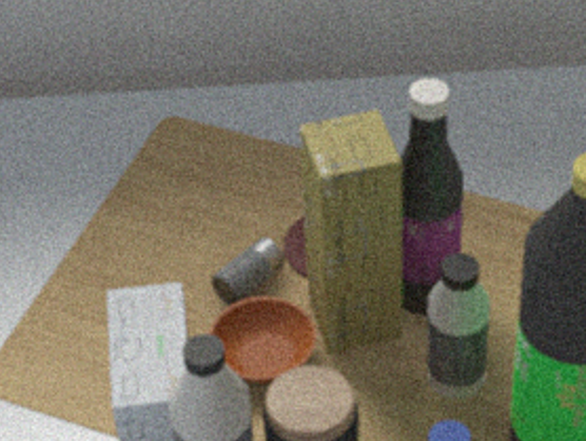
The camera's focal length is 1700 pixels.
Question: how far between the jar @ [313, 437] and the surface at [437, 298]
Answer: About 0.5 ft.

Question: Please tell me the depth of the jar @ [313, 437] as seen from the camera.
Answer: About 4.2 ft.

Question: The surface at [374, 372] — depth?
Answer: About 4.7 ft.

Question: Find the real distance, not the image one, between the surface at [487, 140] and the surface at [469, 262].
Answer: About 1.1 ft.

